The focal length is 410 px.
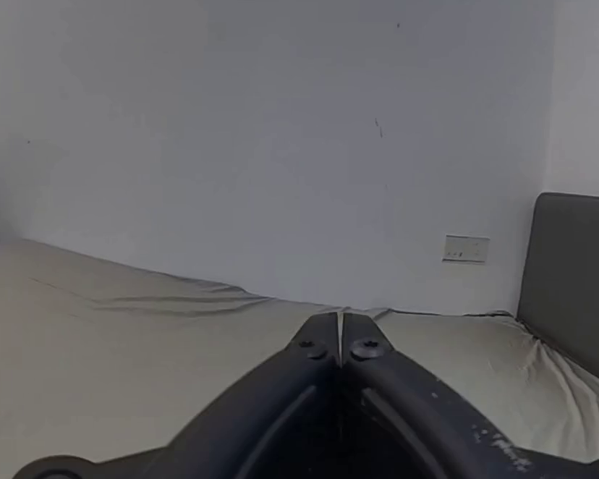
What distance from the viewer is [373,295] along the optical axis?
149.5 centimetres

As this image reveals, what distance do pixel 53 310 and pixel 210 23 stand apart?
1.086 metres

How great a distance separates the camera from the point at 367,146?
1.396 meters

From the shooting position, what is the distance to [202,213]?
1453 millimetres

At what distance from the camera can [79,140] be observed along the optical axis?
141.8 centimetres

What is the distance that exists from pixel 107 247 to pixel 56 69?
72.9 cm

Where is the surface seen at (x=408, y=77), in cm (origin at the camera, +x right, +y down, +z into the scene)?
(38.8, -57.0, 134.6)

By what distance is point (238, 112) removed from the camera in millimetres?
1385

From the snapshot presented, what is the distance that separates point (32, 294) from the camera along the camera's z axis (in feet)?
3.444

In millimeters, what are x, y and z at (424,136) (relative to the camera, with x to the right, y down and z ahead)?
(445, -360, 1383)

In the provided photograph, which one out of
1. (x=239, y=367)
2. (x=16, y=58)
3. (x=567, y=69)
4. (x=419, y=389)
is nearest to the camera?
(x=419, y=389)

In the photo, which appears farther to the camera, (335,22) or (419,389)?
(335,22)

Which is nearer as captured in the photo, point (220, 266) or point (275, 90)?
point (275, 90)

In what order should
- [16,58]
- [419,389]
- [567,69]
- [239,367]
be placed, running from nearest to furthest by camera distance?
1. [419,389]
2. [239,367]
3. [567,69]
4. [16,58]

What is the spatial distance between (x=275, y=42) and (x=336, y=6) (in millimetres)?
259

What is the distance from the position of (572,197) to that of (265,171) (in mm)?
1062

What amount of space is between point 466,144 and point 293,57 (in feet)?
2.332

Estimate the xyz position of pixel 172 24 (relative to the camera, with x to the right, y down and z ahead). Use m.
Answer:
(-0.493, -0.761, 1.330)

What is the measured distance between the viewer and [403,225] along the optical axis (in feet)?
4.739

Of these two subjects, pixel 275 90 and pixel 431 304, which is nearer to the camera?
pixel 275 90

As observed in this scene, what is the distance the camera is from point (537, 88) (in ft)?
4.370

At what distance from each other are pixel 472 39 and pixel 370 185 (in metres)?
0.683

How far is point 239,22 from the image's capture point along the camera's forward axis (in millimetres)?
1324
